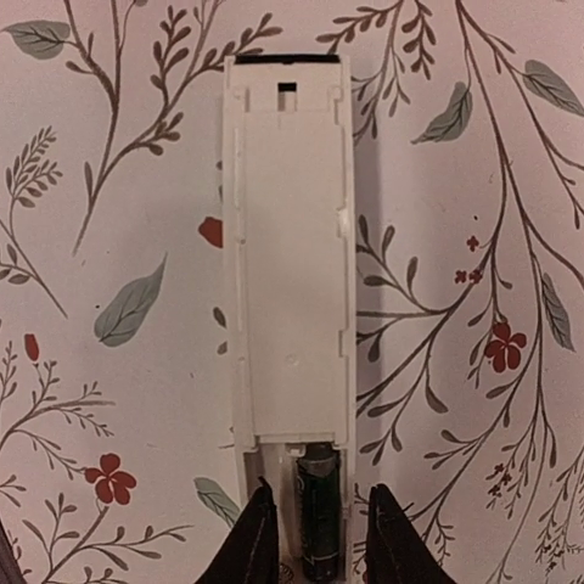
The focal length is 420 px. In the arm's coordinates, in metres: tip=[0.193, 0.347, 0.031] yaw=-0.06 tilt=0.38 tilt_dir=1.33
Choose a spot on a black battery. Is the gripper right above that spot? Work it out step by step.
Black battery: at (318, 467)
Where the gripper would land: (320, 498)
Gap right in the image ≈ -0.001 m
Gap up in the image ≈ 0.009 m
Image right, in the arm's axes = (cos(yaw), sin(yaw)) = (cos(-0.06), sin(-0.06)) = (0.998, -0.060)
Image up, in the arm's axes = (-sin(yaw), cos(yaw)) = (0.060, 0.998)
Move = gap right × image right + gap up × image up = -0.001 × (0.998, -0.060) + 0.009 × (0.060, 0.998) = (0.000, 0.009) m
Goal = tip + move = (0.193, 0.347) + (0.000, 0.009) = (0.193, 0.356) m
Length of the move = √(0.000² + 0.009²) = 0.009 m
Lined up (within 0.02 m)? 0.009 < 0.02, so yes
